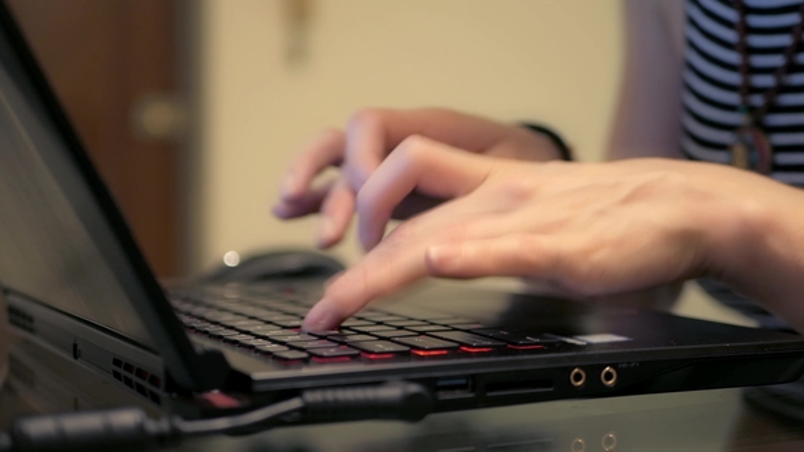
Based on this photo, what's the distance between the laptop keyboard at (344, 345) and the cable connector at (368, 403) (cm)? 6.2
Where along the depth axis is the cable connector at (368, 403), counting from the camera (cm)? 40.3
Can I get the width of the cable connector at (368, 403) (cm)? 0.9
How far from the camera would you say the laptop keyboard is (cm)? 46.3
